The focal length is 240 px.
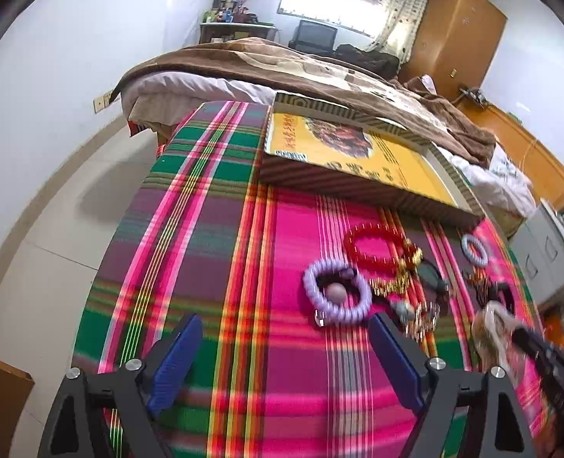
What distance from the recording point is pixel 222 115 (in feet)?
1.116

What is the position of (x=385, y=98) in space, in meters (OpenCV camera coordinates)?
(0.521, -0.687, 1.010)

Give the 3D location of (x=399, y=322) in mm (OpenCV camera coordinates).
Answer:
(93, 72, 161)

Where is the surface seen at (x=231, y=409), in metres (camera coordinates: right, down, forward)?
(-0.030, 0.102, 0.104)

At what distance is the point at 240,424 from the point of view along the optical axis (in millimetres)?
99

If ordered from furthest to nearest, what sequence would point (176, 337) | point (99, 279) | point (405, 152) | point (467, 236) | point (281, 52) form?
point (281, 52), point (405, 152), point (467, 236), point (99, 279), point (176, 337)

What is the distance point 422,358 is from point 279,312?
3.95 inches

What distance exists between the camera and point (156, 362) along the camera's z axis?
0.069m

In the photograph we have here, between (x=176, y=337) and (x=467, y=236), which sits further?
(x=467, y=236)

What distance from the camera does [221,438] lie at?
0.090m

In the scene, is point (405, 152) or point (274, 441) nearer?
point (274, 441)

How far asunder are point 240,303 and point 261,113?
327 mm

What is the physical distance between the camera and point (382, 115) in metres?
0.693

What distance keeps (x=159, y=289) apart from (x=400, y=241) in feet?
0.724

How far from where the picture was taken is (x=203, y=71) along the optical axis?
0.581 meters

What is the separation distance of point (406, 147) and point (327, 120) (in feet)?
0.559

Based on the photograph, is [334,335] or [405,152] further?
[405,152]

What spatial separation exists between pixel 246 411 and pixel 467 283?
262mm

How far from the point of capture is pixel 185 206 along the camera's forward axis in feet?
0.655

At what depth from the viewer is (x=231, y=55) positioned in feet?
2.308

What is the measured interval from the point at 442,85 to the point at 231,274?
244.4cm

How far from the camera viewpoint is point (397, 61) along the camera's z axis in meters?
1.923

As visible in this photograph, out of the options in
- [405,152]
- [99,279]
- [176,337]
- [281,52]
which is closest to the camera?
[176,337]
